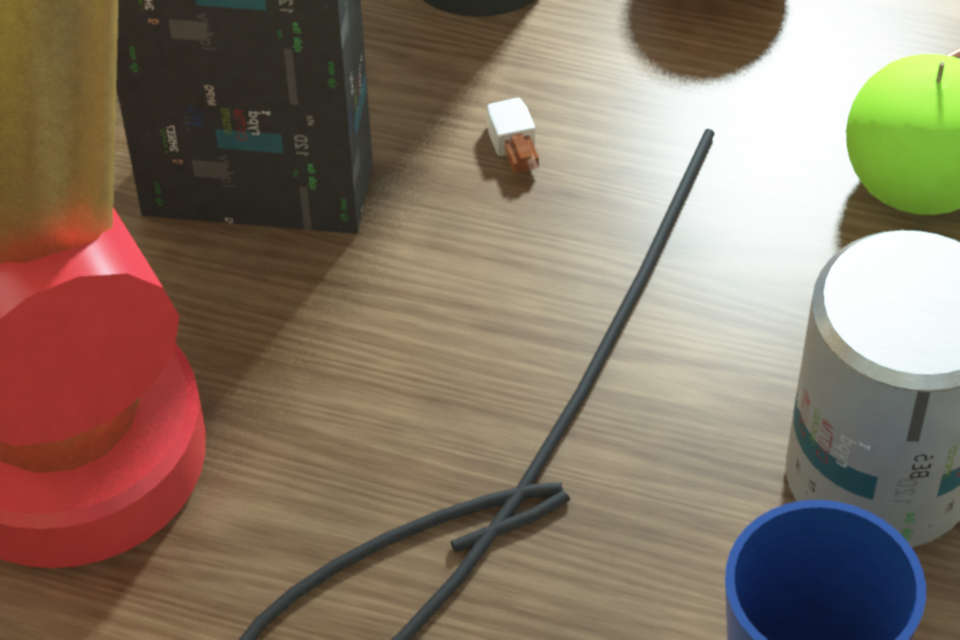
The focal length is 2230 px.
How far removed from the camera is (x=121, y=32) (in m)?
0.887

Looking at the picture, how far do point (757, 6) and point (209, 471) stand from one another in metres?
0.358

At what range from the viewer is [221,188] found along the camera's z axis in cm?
95.3

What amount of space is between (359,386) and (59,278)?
19.2cm

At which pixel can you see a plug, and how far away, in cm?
[513,134], 98.6 cm

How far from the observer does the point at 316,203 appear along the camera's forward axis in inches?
37.53

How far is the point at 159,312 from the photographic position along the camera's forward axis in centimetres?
78.7

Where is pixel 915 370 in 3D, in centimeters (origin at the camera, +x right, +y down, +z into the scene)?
(15.2, 1.8, 77.8)

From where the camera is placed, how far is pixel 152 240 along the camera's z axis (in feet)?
3.170

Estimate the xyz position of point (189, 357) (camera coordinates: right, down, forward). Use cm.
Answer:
(-12.1, 1.6, 92.5)

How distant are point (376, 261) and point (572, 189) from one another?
0.095 metres

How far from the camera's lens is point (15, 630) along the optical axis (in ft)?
2.769

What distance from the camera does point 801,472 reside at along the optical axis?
855 mm

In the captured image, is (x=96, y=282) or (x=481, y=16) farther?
(x=481, y=16)

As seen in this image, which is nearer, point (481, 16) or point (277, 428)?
point (277, 428)

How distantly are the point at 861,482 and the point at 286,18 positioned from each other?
0.933 feet

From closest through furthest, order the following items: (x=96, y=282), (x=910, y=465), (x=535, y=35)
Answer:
(x=96, y=282)
(x=910, y=465)
(x=535, y=35)

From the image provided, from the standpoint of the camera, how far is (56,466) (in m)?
0.845
